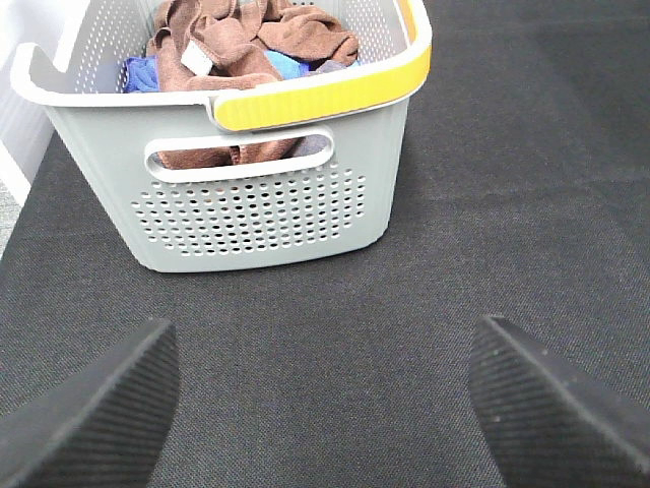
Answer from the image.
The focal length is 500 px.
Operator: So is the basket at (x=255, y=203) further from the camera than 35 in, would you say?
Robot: nope
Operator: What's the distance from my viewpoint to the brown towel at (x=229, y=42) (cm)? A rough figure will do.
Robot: 50 cm or so.
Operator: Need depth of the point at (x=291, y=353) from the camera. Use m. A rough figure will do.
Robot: Somewhere near 0.39 m.
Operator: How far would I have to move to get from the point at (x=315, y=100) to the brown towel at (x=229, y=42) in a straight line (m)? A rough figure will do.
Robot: Looks like 0.25 m.
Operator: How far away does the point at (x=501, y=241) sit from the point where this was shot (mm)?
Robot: About 452 mm from the camera.
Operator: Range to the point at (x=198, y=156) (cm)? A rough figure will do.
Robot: It's roughly 38 cm from the lens.
